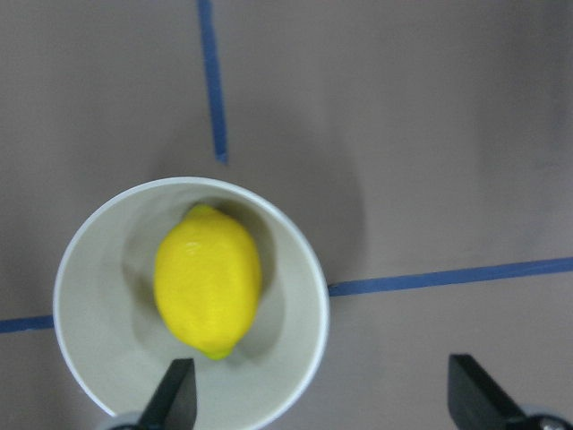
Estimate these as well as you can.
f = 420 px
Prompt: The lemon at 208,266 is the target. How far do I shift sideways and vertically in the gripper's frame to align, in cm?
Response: Left 5.7 centimeters, then up 2.0 centimeters

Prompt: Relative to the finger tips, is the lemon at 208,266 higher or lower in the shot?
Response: Higher

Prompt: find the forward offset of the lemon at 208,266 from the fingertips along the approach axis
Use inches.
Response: 3.0 inches

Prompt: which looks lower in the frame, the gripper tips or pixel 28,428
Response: Pixel 28,428

